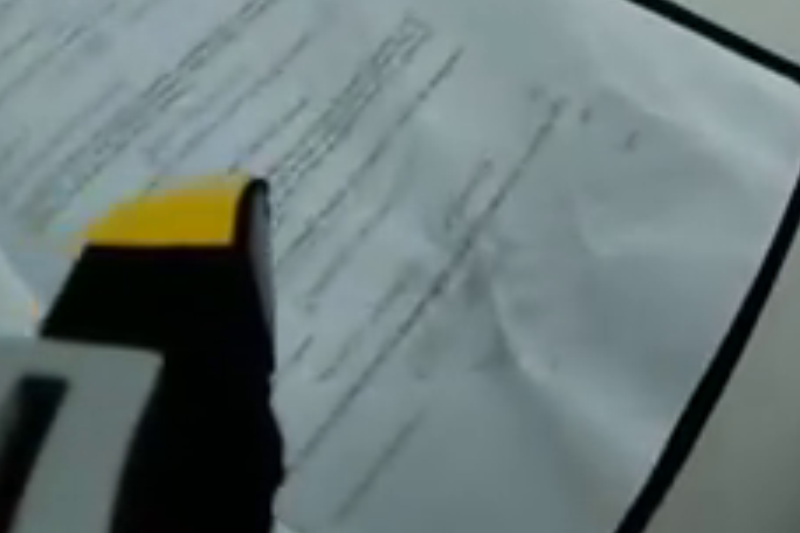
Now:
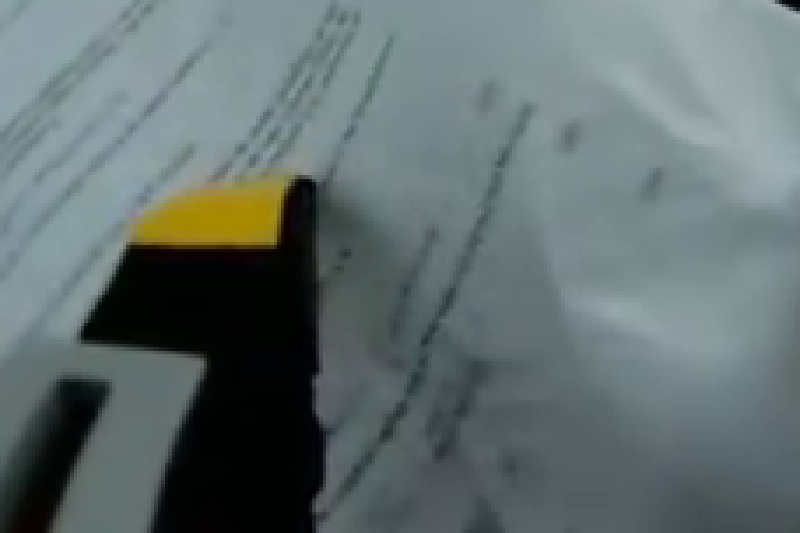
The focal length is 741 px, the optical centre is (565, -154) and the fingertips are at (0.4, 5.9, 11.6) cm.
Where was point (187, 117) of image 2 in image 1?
[299, 82]
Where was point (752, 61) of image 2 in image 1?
[694, 80]
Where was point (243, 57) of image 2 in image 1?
[340, 44]
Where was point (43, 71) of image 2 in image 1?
[183, 44]
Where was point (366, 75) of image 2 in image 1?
[439, 63]
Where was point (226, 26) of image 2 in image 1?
[327, 22]
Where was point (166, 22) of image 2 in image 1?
[279, 17]
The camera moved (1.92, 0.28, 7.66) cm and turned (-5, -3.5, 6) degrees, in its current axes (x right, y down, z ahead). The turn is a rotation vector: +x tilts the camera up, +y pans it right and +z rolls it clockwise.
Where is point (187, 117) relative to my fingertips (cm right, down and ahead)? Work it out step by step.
Same point in image 1: (299, 82)
Lens distortion: too large to triangulate
Depth by eye ≈ 12.5 cm
Right of the camera ≈ -7.4 cm
Down from the camera ≈ 5.3 cm
Offset = (right, down, depth) - fingertips = (-7.4, 5.3, 12.5) - (0.4, 5.9, 11.6) = (-7.8, -0.6, 0.9) cm
If I closed now, would that point be between the fingertips? no
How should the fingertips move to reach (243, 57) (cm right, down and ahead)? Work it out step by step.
Same point in image 1: (340, 44)
Lens distortion: too large to triangulate
Depth by eye ≈ 13.5 cm
Right of the camera ≈ -6.5 cm
Down from the camera ≈ 4.3 cm
Offset = (right, down, depth) - fingertips = (-6.5, 4.3, 13.5) - (0.4, 5.9, 11.6) = (-6.9, -1.6, 1.9) cm
If I closed now, would that point be between the fingertips? no
